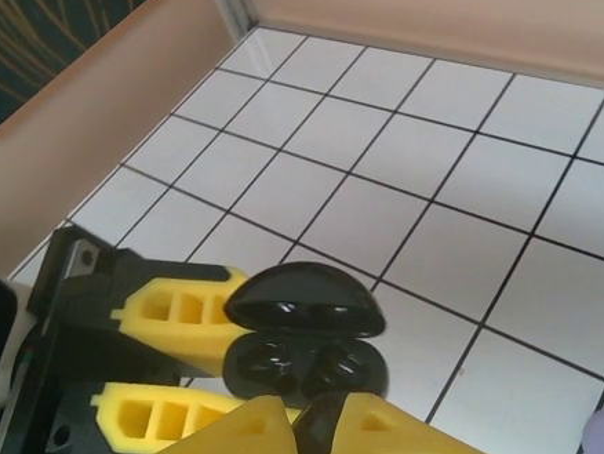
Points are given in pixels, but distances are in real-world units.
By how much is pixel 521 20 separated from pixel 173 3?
0.477m

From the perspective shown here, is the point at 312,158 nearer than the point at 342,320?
No

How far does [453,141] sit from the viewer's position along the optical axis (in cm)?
57.8

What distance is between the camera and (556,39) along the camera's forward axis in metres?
0.591

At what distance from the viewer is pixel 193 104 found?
756mm

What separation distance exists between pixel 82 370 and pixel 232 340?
2.05 inches

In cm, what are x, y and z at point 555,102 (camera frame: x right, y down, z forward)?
(26.5, -13.0, 56.8)

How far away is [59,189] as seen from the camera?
2.424ft

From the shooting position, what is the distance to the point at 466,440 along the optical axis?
1.308 feet

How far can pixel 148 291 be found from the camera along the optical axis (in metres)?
0.176

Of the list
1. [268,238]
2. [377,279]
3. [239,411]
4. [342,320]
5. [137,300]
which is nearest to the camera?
[239,411]

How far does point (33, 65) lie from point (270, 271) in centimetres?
63.2

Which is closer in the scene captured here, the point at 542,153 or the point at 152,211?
the point at 542,153

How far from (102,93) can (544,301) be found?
609mm

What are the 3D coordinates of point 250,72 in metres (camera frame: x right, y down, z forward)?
(-0.072, -0.216, 0.763)

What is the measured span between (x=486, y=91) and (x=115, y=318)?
0.540m

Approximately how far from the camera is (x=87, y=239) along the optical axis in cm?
20.5

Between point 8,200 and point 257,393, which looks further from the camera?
point 8,200

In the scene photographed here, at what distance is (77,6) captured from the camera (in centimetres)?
68.0

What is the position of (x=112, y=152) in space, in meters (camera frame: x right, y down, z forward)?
(-0.268, -0.105, 0.768)

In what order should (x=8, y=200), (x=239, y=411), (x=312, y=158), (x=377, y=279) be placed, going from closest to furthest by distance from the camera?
(x=239, y=411)
(x=377, y=279)
(x=312, y=158)
(x=8, y=200)

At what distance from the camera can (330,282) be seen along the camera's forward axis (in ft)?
0.498

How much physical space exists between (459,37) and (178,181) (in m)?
0.388
